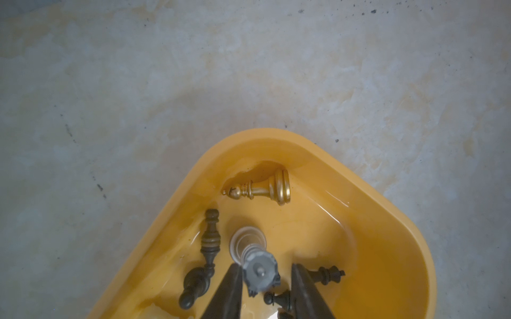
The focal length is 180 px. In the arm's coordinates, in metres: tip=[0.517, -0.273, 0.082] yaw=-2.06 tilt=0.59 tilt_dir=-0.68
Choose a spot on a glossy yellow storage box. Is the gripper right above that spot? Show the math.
Glossy yellow storage box: at (339, 225)
Going straight down, the gripper lands at: (252, 239)
Offset right in the picture ≈ 0.082 m
Offset up in the picture ≈ 0.006 m
Picture right, in the arm's axes = (cos(yaw), sin(yaw)) = (cos(-2.06), sin(-2.06)) = (-0.470, -0.883)
Picture up, in the arm's axes = (-sin(yaw), cos(yaw)) = (0.883, -0.470)
Move = offset right · picture right + offset up · picture up = 0.082 · (-0.470, -0.883) + 0.006 · (0.883, -0.470) = (-0.033, -0.075) m
New position = tip + move = (0.517, -0.273) + (-0.033, -0.075) = (0.484, -0.348) m
Length of the move = √((-0.033)² + (-0.075)²) = 0.082 m
Lined up (within 0.02 m)? 0.082 ≥ 0.02, so no
